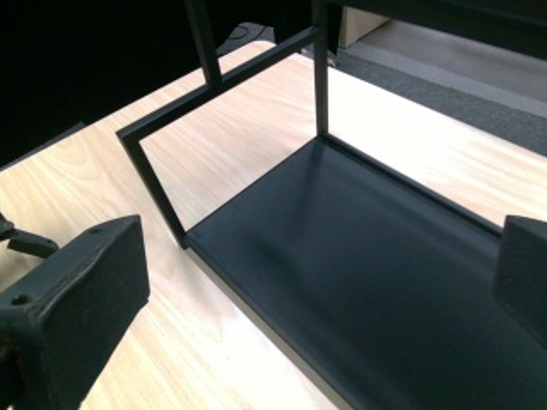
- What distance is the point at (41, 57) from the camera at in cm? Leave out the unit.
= 107.6
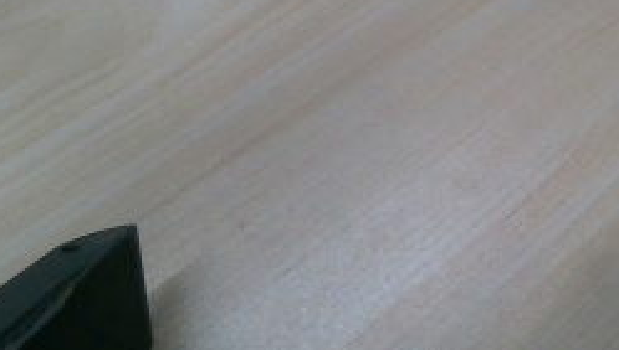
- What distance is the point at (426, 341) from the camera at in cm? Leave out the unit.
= 10.3
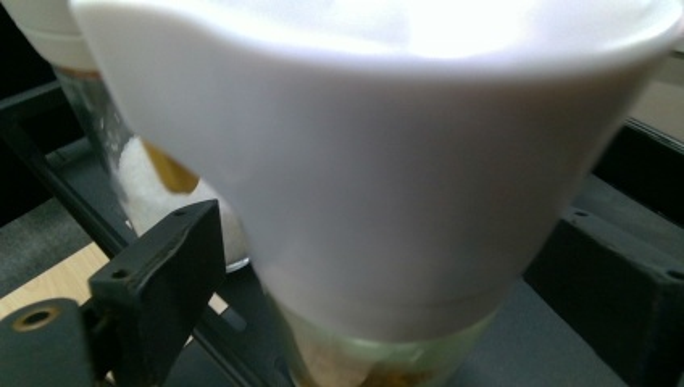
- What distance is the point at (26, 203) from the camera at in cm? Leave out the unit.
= 117.3
